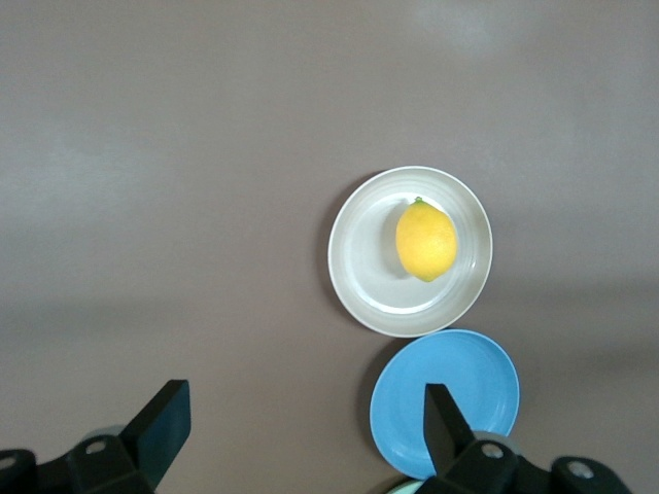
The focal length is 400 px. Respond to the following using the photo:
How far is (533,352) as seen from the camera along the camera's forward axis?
535 millimetres

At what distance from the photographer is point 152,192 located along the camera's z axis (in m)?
0.42

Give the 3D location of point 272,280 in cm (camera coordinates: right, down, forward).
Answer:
(-6.9, 3.3, 46.0)

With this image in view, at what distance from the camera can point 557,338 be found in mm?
539

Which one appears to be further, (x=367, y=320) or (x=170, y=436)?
(x=367, y=320)

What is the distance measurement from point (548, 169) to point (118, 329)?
54.8 centimetres

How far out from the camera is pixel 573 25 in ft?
1.59

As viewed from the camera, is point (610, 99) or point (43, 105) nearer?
point (43, 105)

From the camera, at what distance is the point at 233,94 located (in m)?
0.43

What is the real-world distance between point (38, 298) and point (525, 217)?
1.874ft

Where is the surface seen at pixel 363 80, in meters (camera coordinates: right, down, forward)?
(0.035, -0.193, 0.449)

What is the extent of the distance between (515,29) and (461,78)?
90 mm

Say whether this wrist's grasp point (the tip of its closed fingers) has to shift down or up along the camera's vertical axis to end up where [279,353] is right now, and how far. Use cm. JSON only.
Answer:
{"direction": "down", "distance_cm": 5.9}

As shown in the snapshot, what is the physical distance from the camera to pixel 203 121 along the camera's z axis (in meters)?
0.42

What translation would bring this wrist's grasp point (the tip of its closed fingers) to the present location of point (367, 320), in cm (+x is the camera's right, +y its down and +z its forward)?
(5.0, 1.8, 29.7)

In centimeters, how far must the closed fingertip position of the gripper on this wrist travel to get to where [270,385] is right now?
33.2

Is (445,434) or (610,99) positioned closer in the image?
(445,434)

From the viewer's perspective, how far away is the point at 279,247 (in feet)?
1.50

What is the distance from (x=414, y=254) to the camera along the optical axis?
0.43m

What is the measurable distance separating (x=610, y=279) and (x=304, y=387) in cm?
43.7

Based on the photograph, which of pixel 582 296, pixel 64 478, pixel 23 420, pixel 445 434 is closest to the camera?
pixel 64 478

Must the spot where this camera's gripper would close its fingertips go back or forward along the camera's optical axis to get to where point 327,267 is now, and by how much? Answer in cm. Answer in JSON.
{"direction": "forward", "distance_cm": 28.0}

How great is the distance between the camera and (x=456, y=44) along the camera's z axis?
463 millimetres

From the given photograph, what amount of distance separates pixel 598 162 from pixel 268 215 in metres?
0.43

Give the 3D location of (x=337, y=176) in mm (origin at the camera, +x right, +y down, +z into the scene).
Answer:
(5, -86, 458)

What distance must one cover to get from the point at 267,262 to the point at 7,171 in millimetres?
275

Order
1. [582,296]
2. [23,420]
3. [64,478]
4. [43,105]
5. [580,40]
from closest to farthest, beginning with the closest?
[64,478] → [43,105] → [23,420] → [580,40] → [582,296]
